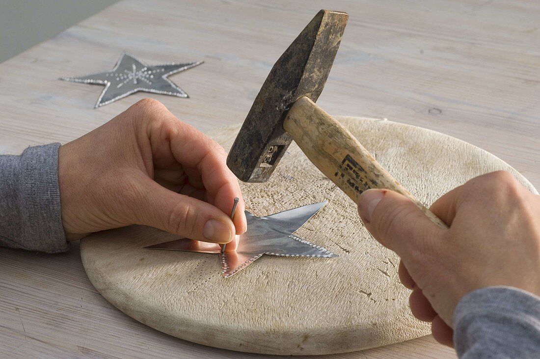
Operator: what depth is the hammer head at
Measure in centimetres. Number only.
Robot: 45.2
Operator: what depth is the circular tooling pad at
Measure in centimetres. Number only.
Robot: 44.7
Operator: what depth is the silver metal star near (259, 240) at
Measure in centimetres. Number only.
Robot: 47.7
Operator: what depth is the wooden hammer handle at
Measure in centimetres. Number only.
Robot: 43.3
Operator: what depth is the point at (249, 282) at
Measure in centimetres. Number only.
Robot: 44.8
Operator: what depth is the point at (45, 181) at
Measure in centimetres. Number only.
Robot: 46.4
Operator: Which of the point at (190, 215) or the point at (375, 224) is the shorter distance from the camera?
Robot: point at (375, 224)
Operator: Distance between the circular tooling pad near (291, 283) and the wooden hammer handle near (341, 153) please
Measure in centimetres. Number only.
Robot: 7.5
